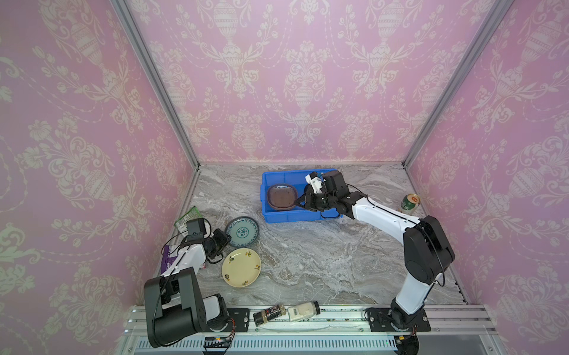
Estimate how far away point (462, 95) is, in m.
0.89
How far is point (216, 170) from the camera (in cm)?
121.3
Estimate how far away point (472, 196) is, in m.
0.83
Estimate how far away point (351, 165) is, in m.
1.24
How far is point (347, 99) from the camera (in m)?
0.97
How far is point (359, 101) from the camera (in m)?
0.98
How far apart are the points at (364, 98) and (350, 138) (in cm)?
21.9
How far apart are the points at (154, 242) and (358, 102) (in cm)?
106.0
